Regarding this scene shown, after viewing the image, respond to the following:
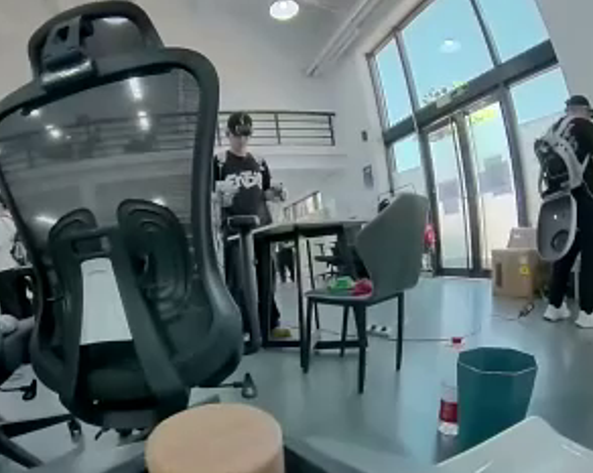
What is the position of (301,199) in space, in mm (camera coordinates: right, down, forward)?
(112, -756, 6392)

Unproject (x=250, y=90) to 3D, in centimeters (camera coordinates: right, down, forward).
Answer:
(-81.6, -290.8, 585.1)

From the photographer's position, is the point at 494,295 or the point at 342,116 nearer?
the point at 494,295

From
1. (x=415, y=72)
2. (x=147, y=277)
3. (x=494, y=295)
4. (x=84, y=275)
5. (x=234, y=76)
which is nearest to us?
(x=84, y=275)

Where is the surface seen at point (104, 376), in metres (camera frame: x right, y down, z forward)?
(-0.351, 0.255, 0.453)

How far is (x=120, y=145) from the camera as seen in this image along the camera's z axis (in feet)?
1.690

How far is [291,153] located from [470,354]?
5748mm

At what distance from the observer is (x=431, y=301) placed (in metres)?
2.944

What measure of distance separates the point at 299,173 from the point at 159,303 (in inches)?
236.30

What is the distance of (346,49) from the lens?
19.234ft

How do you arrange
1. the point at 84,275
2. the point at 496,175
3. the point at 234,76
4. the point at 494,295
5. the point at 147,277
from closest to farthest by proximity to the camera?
the point at 84,275 → the point at 147,277 → the point at 494,295 → the point at 496,175 → the point at 234,76

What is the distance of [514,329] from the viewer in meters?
1.900

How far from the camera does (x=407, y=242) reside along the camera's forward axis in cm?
123.4

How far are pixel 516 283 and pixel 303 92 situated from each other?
205.08 inches

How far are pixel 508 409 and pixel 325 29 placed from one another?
22.626ft

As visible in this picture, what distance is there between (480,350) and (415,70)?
17.220 ft

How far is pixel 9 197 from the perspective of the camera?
1.548 ft

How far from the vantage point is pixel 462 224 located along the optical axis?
4.417 m

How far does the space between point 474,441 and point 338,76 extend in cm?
679.0

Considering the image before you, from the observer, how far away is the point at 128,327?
0.461 metres

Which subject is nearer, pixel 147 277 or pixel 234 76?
pixel 147 277

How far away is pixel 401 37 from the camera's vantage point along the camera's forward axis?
5007 mm
